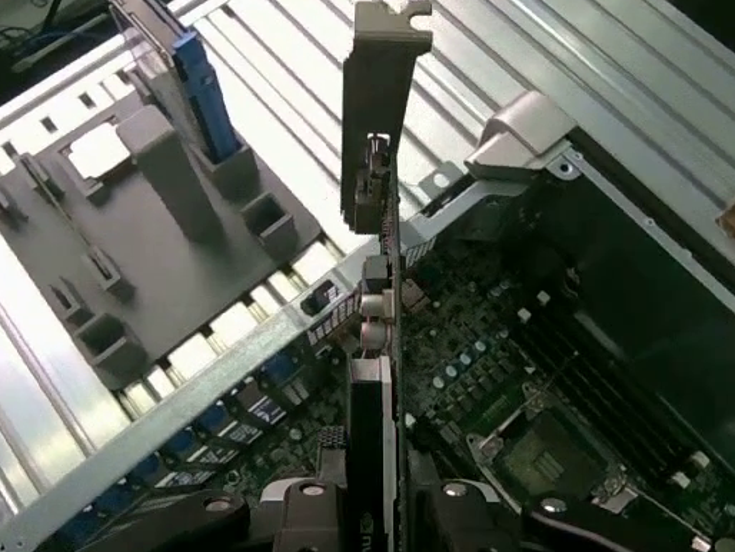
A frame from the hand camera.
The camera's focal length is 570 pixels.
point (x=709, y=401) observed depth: 35.6 cm.
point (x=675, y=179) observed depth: 49.4 cm.
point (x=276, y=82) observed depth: 51.8 cm.
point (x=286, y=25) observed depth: 54.0 cm.
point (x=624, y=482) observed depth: 38.6 cm.
